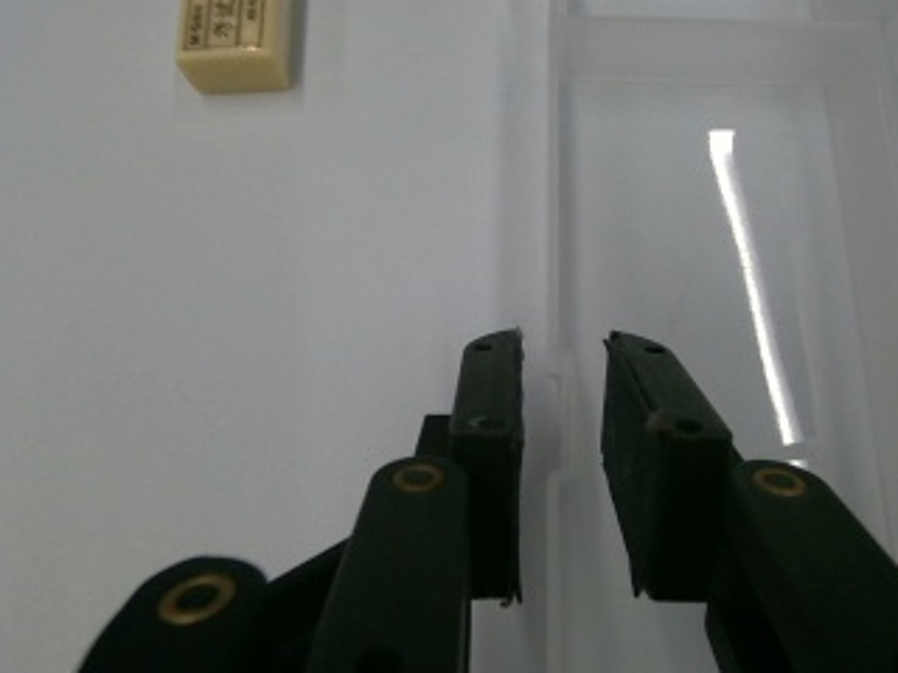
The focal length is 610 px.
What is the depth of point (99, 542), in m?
0.121
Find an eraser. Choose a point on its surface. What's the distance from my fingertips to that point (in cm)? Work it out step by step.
Where the fingertips would meet: pixel (549, 371), depth ≈ 11.2 cm
Eraser: pixel (237, 32), depth ≈ 13.9 cm
Forward = object depth - fingertip depth = 13.9 - 11.2 = 2.7 cm
Right of the fingertips ≈ -6.9 cm
Down from the fingertips ≈ -7.6 cm
Straight-line distance = √(forward² + right² + down²) = √(2.7² + (-6.9)² + (-7.6)²) = 10.6 cm
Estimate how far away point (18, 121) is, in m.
0.147
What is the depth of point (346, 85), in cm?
15.0
